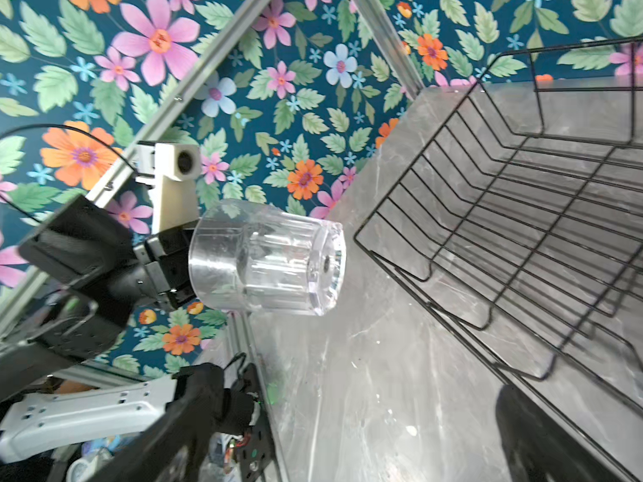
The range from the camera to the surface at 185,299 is 28.1 centimeters.
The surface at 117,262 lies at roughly 30.8 centimeters from the camera.
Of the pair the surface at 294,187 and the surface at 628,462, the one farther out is the surface at 294,187.
